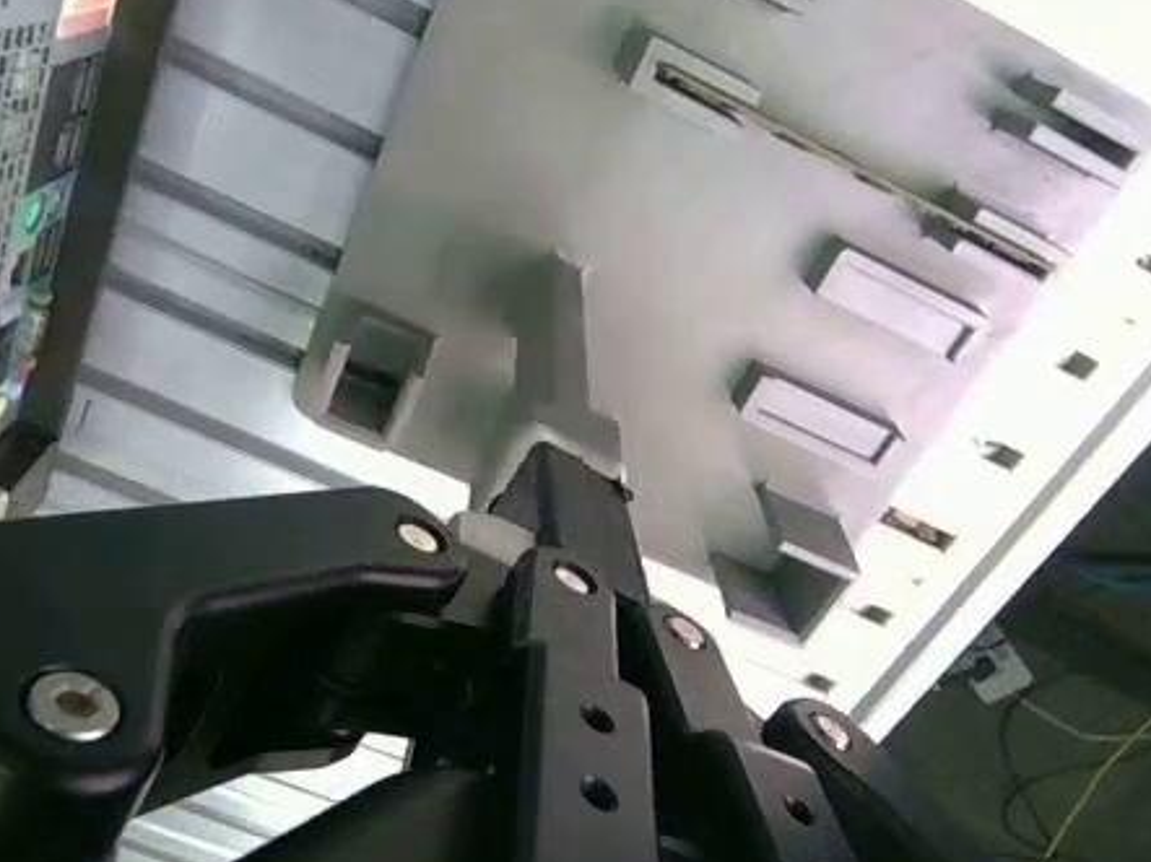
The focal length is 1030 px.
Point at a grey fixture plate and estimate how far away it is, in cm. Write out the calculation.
Location: (523, 151)
Opposite edges: (402, 104), (1000, 351)
Size in the image = sqrt((1000 - 402)**2 + (351 - 104)**2) = 647 px
True size ~ 21.4 cm
Distance = focal length * true size / size in the image = 1030 * 21.4 / 647 = 34.1 cm
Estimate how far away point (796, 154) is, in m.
0.318
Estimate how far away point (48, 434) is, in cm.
36.8
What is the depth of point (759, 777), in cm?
9.8
